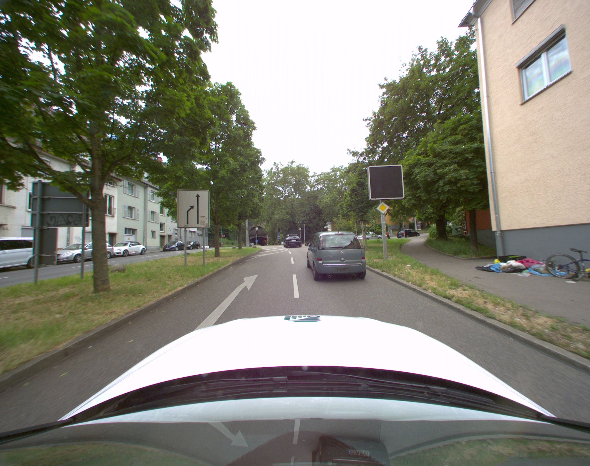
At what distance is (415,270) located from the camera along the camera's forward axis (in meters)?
7.19

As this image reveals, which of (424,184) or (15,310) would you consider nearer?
(15,310)

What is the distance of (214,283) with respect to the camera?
22.8ft

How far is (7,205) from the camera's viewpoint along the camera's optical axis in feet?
49.7

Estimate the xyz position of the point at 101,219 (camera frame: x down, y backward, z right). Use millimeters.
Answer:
(-293, -5467, -4900)

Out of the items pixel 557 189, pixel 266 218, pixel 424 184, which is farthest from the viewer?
pixel 266 218

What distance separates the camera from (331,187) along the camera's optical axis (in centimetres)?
4621

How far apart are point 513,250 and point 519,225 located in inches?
34.5

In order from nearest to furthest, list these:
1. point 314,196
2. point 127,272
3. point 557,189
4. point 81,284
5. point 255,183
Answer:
point 557,189 → point 81,284 → point 127,272 → point 255,183 → point 314,196

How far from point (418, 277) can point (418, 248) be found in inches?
430

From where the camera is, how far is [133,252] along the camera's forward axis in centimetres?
2267

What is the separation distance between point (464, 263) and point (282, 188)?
152ft

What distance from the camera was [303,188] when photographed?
173ft

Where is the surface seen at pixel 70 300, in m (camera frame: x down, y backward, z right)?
(1.50, -4.90, -5.07)

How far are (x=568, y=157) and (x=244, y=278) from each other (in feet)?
32.8

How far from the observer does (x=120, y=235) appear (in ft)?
86.9

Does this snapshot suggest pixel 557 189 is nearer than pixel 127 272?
Yes

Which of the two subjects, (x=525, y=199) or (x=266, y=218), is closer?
(x=525, y=199)

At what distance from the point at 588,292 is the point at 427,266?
4171 mm

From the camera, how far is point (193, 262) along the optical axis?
38.8 feet

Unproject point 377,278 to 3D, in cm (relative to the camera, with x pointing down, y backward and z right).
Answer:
(150, -722, 258)

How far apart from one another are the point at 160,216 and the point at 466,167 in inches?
1522

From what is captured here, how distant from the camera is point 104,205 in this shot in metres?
5.57
